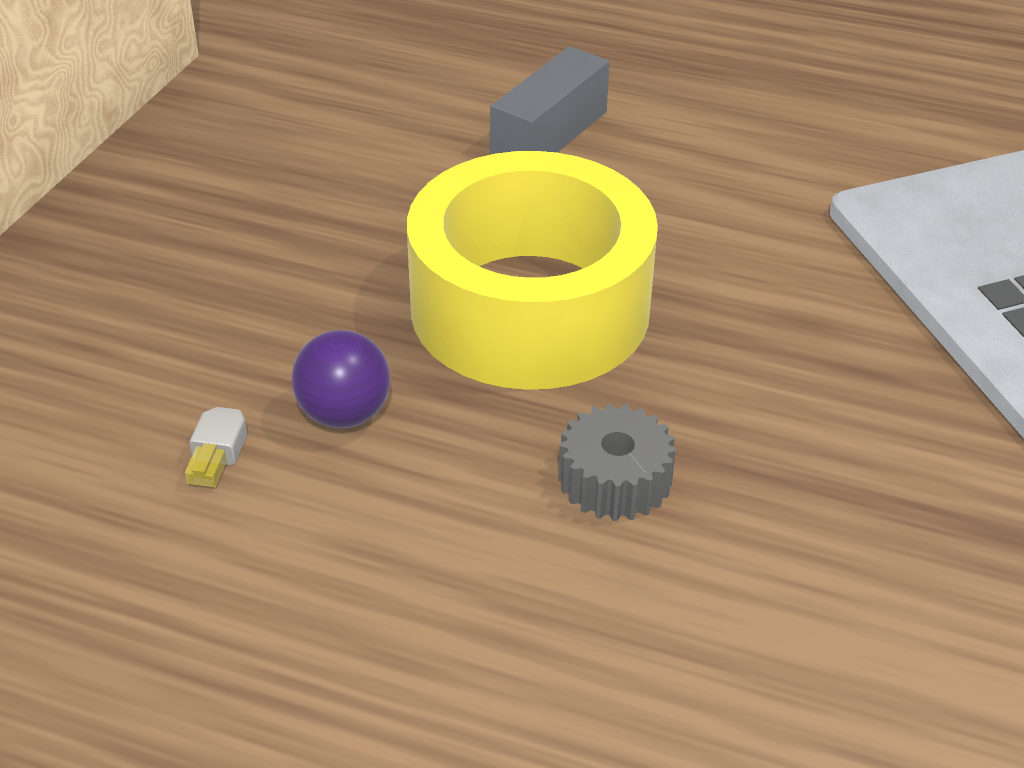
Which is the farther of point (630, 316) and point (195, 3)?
point (195, 3)

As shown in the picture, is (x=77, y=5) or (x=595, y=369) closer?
(x=595, y=369)

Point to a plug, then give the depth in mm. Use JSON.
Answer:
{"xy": [215, 445], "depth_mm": 598}

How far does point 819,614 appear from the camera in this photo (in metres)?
0.553

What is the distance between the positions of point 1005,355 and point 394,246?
10.95 inches

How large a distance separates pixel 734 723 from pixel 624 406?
141 millimetres

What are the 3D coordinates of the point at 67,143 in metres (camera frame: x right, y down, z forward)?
(-0.219, -0.118, 0.745)

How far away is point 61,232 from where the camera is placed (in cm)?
71.7

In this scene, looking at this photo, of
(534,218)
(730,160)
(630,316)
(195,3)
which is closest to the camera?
(630,316)

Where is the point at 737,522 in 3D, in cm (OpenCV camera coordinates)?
(8.7, 5.4, 58.6)

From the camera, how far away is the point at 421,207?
2.144 feet

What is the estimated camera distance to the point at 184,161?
29.96 inches

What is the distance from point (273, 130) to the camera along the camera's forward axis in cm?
78.2

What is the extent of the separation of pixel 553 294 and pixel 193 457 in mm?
157

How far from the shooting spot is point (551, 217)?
690 mm

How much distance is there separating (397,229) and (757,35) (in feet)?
0.874

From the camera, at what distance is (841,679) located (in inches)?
20.94

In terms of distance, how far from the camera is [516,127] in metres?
0.742
